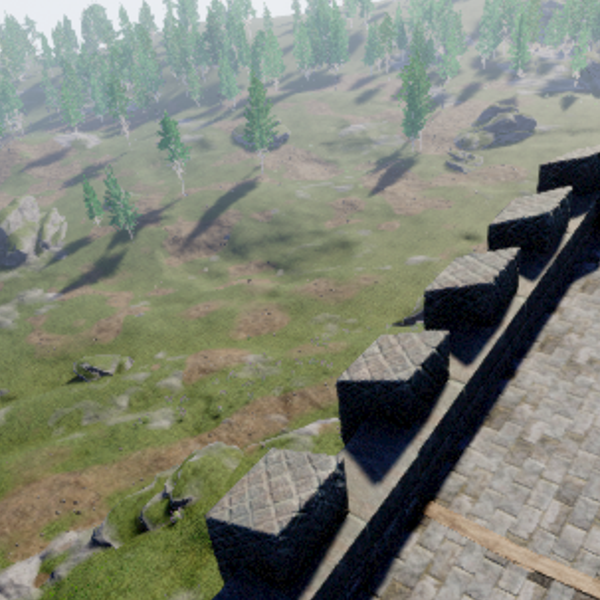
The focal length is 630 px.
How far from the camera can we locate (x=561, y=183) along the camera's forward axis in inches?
598

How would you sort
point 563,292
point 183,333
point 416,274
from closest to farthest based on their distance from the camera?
point 563,292 < point 183,333 < point 416,274

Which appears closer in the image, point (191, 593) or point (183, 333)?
point (191, 593)

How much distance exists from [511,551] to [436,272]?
58.7 meters

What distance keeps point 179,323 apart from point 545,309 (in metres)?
53.8

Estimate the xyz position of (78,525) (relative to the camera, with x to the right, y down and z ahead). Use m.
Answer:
(-12.90, 13.05, 36.34)

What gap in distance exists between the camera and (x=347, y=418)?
10.0 m

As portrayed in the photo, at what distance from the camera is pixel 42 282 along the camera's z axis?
248ft

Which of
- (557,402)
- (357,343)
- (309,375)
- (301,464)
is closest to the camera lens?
(301,464)

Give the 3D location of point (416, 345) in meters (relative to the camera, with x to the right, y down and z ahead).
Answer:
(1.73, 0.68, 9.64)

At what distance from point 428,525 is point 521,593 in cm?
144

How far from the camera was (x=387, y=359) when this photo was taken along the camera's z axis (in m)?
9.65

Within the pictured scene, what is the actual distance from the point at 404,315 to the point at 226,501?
52.4 metres

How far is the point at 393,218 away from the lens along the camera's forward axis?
79.6 meters

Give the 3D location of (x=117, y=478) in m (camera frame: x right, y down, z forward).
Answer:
(-11.61, 11.26, 39.81)

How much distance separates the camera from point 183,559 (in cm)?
2817

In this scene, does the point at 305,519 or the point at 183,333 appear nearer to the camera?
the point at 305,519

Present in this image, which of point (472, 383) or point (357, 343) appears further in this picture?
point (357, 343)

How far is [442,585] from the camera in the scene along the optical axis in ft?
27.7

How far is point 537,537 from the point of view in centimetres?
887

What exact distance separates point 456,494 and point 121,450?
3606 centimetres

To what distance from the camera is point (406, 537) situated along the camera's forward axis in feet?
29.7

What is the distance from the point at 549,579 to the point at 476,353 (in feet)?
11.5
